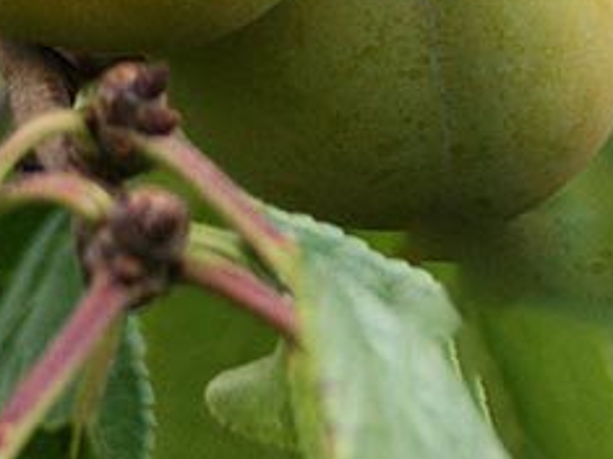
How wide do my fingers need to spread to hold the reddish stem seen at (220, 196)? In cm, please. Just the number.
0.2
